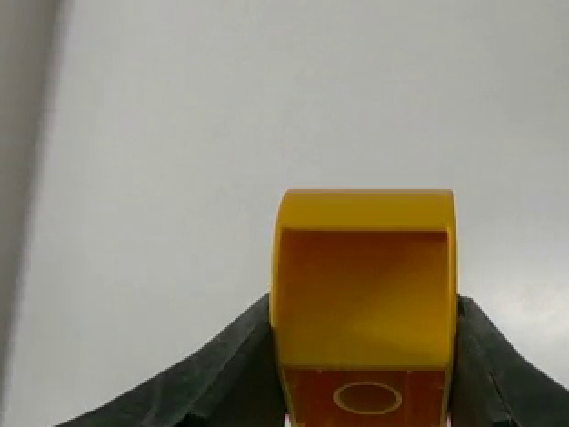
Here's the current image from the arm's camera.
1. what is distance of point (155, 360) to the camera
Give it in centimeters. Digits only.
58.6
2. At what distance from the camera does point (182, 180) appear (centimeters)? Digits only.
59.1
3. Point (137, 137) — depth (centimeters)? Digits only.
64.8
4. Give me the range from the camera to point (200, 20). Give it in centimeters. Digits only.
60.4
